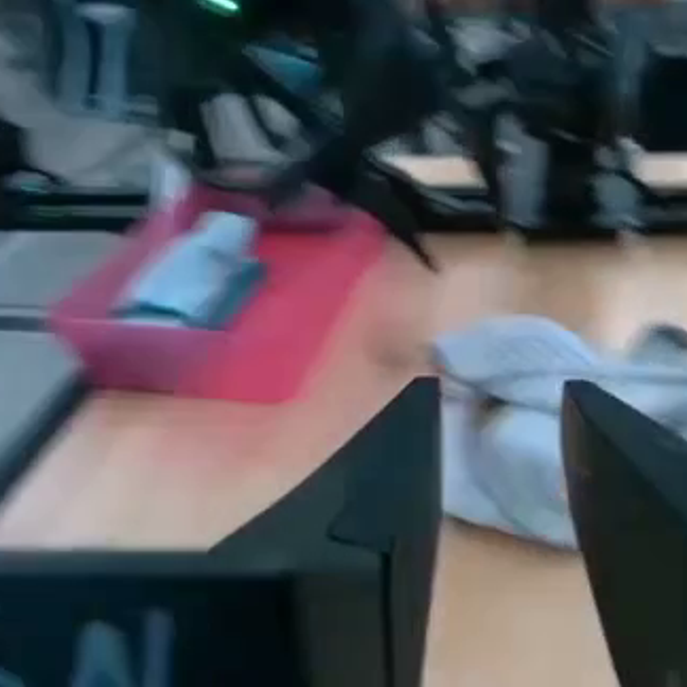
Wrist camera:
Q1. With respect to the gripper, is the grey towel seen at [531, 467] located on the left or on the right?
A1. Right.

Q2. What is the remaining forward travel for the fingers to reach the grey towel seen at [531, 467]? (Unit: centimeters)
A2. 23 centimeters.

